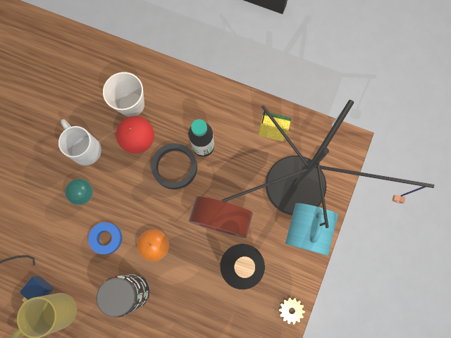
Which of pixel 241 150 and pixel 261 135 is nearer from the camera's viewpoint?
pixel 261 135

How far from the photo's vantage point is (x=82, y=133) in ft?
3.121

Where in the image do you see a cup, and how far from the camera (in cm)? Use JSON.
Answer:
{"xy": [125, 94], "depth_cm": 99.7}

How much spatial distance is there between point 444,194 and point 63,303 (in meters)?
1.604

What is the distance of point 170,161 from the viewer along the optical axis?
0.971 meters

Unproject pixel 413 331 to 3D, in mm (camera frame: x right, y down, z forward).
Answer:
(748, 647, 1742)

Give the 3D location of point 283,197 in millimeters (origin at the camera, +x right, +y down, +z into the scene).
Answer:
(125, 61, 937)

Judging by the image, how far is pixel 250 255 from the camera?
2.319 feet

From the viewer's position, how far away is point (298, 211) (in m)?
0.780

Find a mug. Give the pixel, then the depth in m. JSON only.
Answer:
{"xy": [43, 315], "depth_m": 0.901}

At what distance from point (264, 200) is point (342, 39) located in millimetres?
1327

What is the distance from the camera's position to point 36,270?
0.924m

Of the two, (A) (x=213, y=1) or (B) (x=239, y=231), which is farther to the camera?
(A) (x=213, y=1)

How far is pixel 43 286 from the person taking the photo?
87.8cm

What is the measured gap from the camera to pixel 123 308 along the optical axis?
2.499 feet

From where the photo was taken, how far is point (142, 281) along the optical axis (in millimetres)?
873

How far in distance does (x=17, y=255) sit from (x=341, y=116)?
72.0cm

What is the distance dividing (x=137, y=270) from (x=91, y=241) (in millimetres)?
113
